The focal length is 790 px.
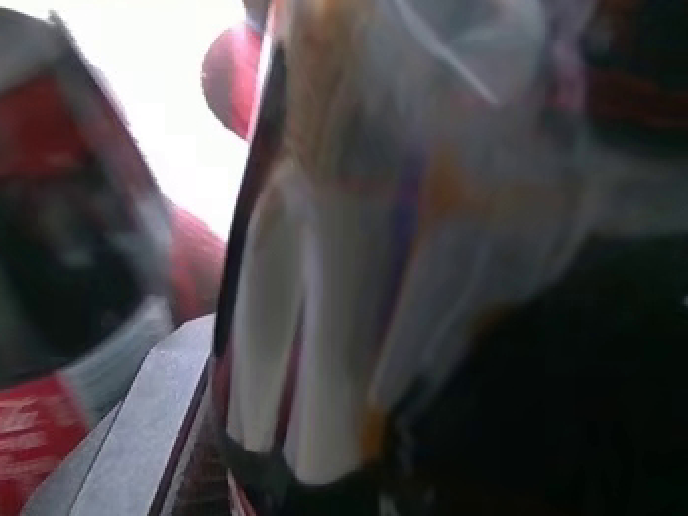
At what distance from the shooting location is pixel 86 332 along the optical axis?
0.084 meters

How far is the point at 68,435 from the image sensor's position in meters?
0.085

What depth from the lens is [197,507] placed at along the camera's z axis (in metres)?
0.067

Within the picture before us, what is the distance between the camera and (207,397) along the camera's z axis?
3.01 inches

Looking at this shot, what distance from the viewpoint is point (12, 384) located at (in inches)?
3.23

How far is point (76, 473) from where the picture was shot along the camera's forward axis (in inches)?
2.77

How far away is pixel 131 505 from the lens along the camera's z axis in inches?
2.54

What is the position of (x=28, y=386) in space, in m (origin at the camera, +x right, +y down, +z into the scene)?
(-0.032, 0.013, 0.083)

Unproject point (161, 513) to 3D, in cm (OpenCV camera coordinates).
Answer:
(-1.5, 2.1, 6.4)

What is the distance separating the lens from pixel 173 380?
0.266ft

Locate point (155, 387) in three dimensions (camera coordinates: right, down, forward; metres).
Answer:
(-0.019, 0.013, 0.080)

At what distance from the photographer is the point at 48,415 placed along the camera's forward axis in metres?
0.084
